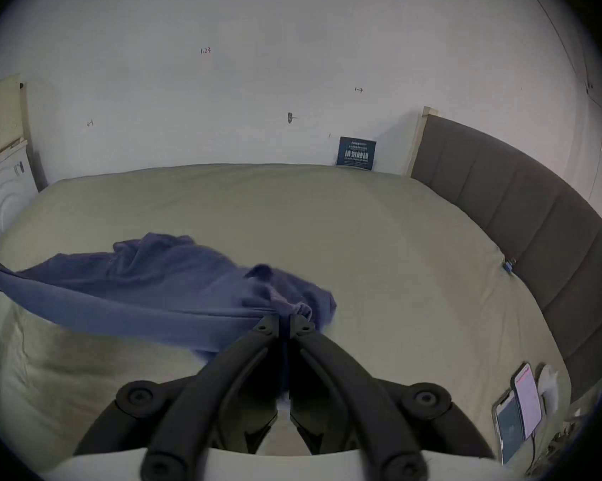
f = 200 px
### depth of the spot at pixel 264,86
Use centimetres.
The spot at pixel 264,86 lies at roughly 59.5cm from the camera.

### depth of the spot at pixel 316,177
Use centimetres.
The spot at pixel 316,177 lies at roughly 66.5cm from the camera.

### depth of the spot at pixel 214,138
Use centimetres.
The spot at pixel 214,138 lies at roughly 69.1cm from the camera.

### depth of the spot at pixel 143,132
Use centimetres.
The spot at pixel 143,132 lies at roughly 59.0cm from the camera.

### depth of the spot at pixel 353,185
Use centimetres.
The spot at pixel 353,185 lies at roughly 63.7cm from the camera.

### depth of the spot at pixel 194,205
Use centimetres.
The spot at pixel 194,205 lies at roughly 45.3cm from the camera.

